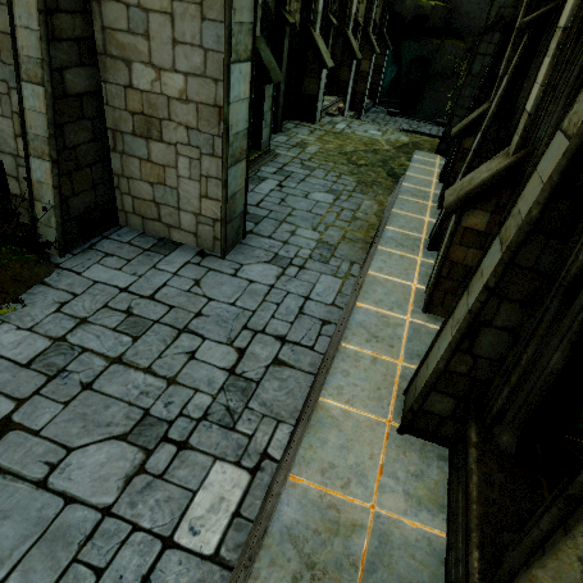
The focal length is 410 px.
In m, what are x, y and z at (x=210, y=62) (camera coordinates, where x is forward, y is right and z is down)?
(6.48, -1.28, -3.71)

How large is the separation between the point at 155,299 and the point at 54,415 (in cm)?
242

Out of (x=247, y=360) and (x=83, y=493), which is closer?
(x=83, y=493)

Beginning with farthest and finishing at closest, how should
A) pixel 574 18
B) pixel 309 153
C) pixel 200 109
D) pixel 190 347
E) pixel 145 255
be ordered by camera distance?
pixel 309 153 → pixel 145 255 → pixel 200 109 → pixel 190 347 → pixel 574 18

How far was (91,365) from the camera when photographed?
5918 millimetres

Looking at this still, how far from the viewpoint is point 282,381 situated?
6.00 m

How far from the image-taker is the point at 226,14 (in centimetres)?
586

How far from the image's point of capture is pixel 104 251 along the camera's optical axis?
26.8ft

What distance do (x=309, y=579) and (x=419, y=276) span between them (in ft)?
18.7

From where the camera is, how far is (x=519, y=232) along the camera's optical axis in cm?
331

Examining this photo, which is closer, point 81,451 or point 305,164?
point 81,451

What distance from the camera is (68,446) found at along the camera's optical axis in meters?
4.96

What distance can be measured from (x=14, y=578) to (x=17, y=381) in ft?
7.87

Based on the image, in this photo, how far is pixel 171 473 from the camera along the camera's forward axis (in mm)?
4811

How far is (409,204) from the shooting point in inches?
436

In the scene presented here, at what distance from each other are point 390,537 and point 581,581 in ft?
9.71

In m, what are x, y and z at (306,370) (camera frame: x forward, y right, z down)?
(6.20, 0.25, 1.16)

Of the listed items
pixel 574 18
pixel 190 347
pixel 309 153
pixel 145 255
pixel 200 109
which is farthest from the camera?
pixel 309 153

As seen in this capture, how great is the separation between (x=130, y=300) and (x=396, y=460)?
16.0ft

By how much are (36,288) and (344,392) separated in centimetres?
533

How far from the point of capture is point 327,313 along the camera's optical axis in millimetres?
7364

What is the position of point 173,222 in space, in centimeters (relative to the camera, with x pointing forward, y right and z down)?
(850, -238, -144)

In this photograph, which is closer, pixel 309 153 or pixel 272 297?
pixel 272 297
